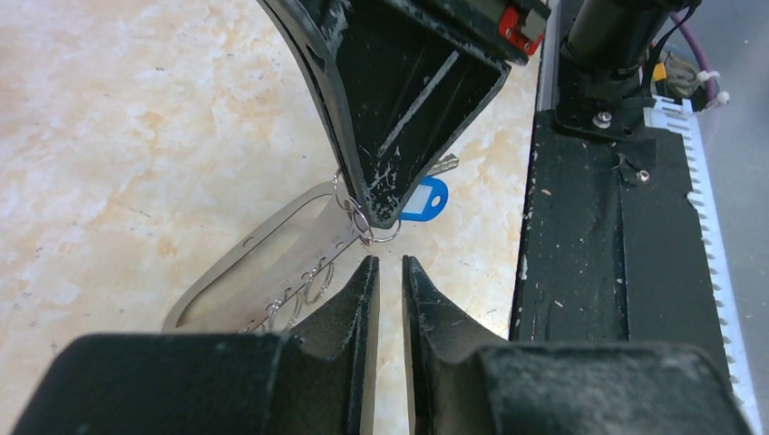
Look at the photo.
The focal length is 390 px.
**Question:** Align with the black base rail at pixel x=598, y=272: left or right?
**Answer:** right

**Question:** tcp to the black base rail at pixel x=598, y=272 along the approach axis, how far
**Answer:** 1.9 inches

